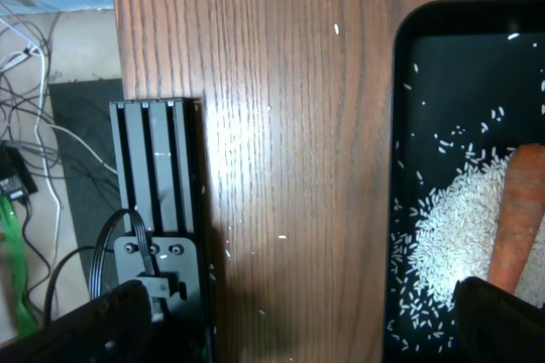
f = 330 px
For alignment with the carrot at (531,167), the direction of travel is right.
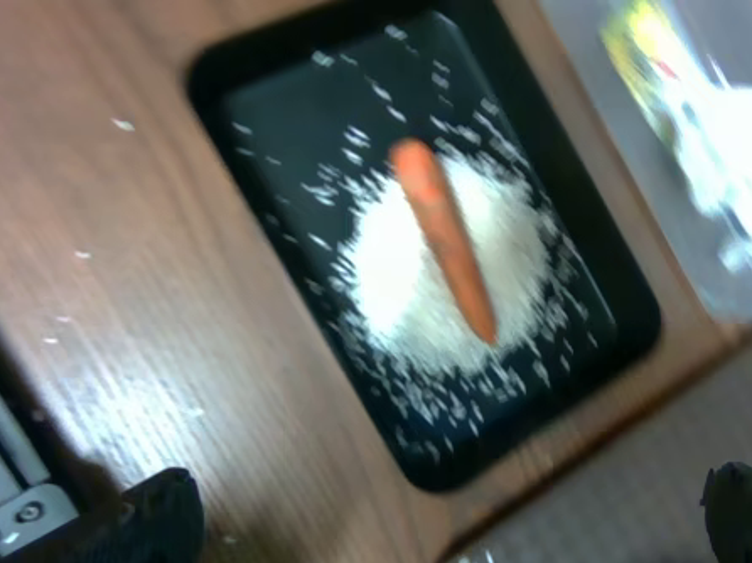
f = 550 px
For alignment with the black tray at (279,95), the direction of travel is left.
